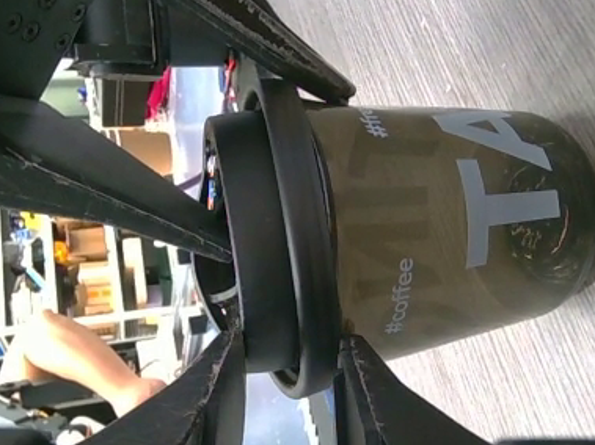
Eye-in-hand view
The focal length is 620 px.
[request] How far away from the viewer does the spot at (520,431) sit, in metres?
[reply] Approx. 0.22m.
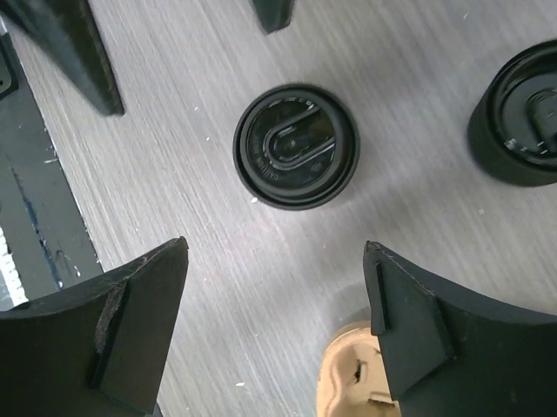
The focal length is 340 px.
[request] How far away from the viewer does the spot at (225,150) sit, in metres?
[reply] Approx. 0.35m.
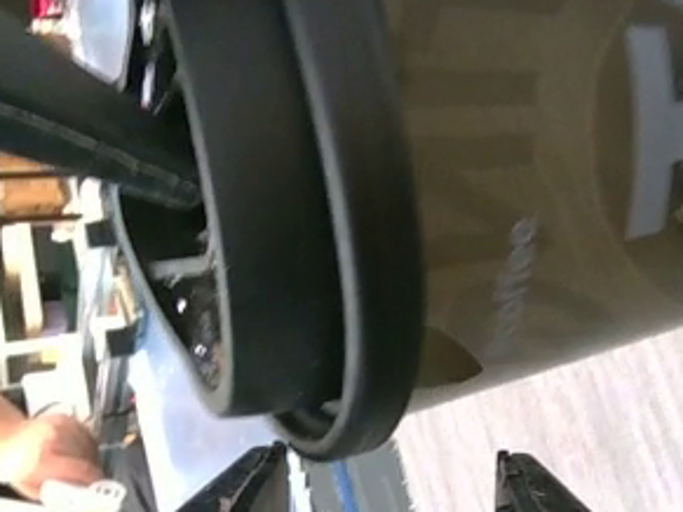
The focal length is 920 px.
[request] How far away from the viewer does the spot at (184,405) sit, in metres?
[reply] Approx. 0.71m.
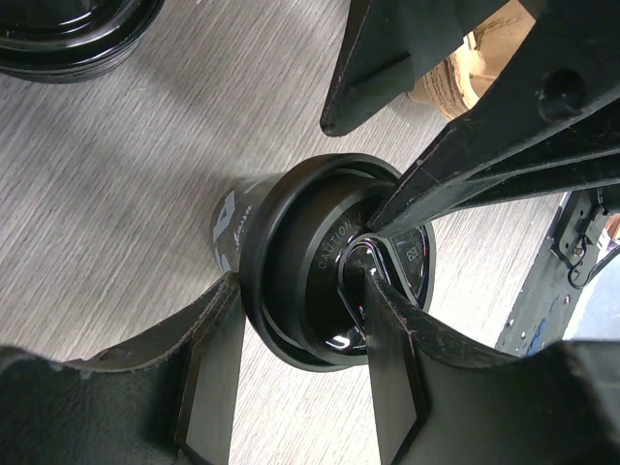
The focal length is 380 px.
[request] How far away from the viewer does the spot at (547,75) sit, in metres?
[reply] Approx. 0.07m.
